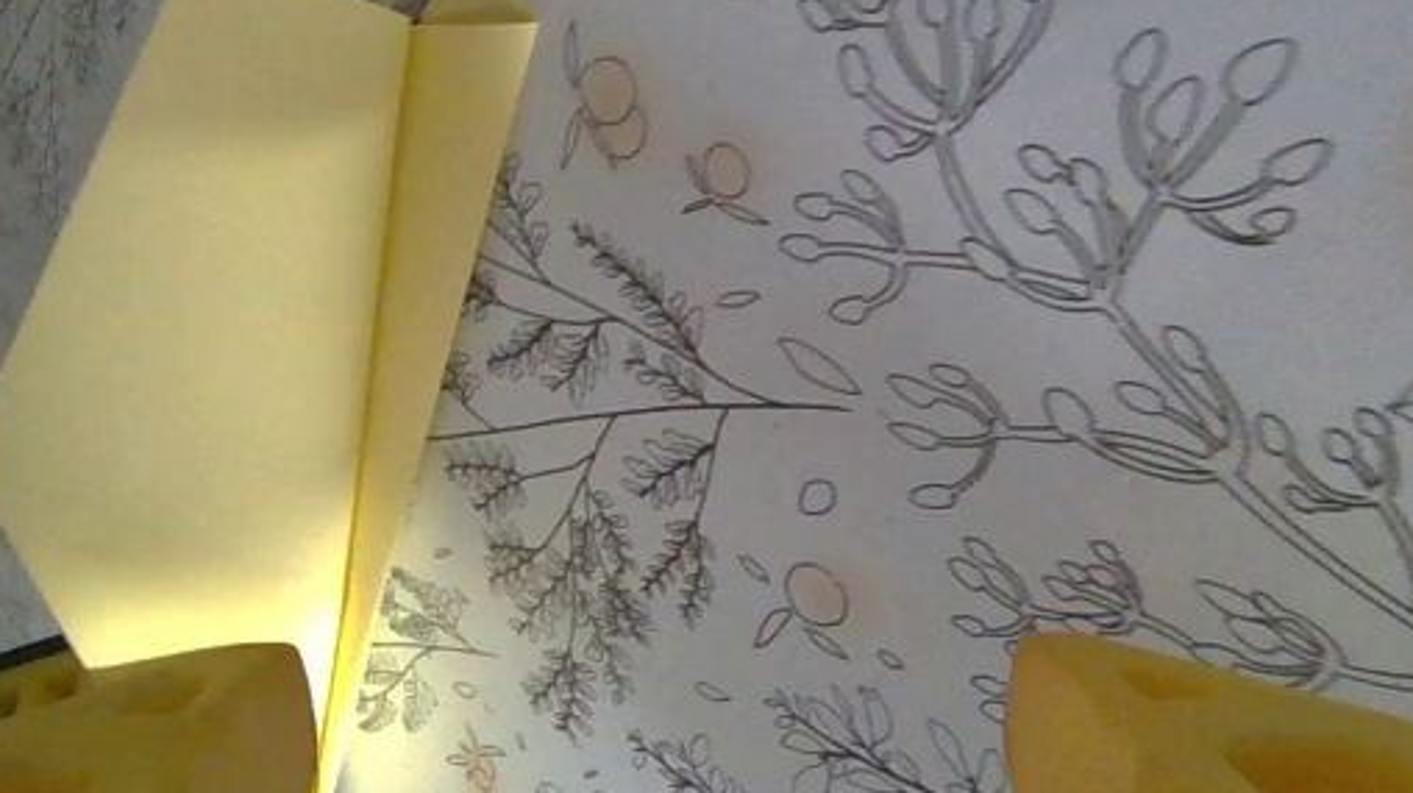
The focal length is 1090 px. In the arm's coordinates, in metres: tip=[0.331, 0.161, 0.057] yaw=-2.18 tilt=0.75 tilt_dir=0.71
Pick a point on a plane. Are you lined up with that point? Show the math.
Plane: pixel (226, 368)
Where the gripper would land, going straight down: (914, 507)
Gap right in the picture ≈ -0.095 m
Gap up in the picture ≈ 0.005 m
Picture right, in the arm's axes = (cos(yaw), sin(yaw)) = (cos(-2.18), sin(-2.18)) = (-0.572, -0.820)
Picture up, in the arm's axes = (-sin(yaw), cos(yaw)) = (0.820, -0.572)
Move = gap right × picture right + gap up × picture up = -0.095 × (-0.572, -0.820) + 0.005 × (0.820, -0.572) = (0.058, 0.075) m
Target = tip + move = (0.331, 0.161) + (0.058, 0.075) = (0.389, 0.236) m
Distance to move = √(0.058² + 0.075²) = 0.095 m
Lined up (within 0.02 m)? 0.095 ≥ 0.02, so no
